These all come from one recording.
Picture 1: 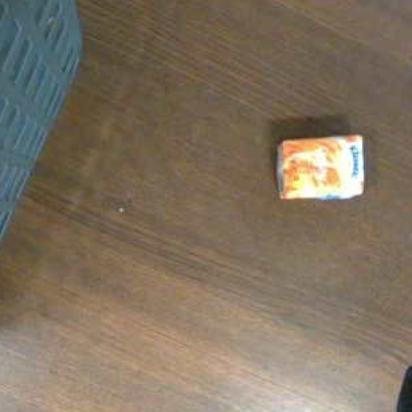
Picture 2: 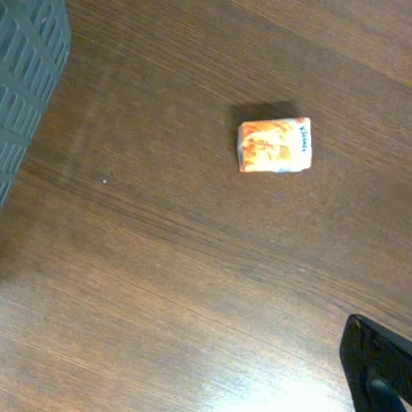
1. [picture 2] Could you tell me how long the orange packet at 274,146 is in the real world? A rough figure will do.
Around 79 millimetres
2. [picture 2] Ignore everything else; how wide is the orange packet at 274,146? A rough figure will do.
Around 55 millimetres
